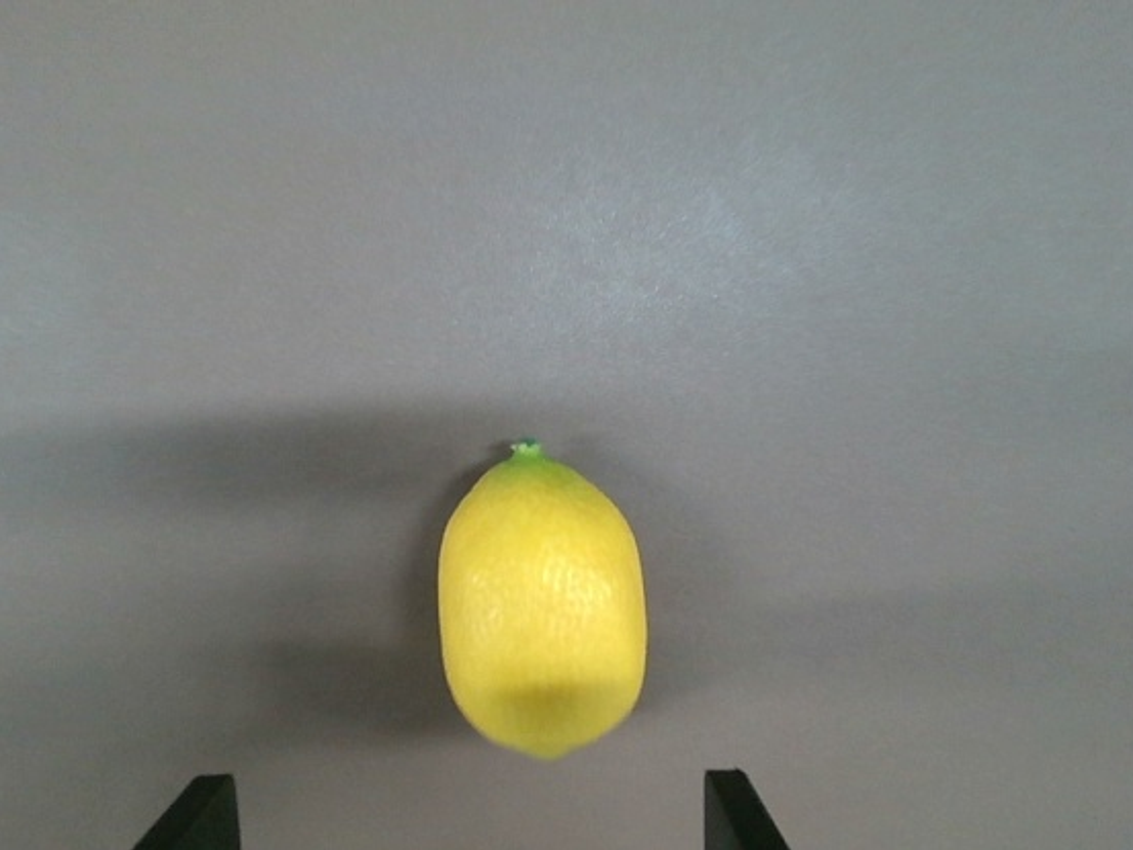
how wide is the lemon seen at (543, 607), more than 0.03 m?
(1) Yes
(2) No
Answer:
(1) Yes
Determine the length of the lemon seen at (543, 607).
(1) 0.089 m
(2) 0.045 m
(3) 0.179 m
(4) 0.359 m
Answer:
(1) 0.089 m
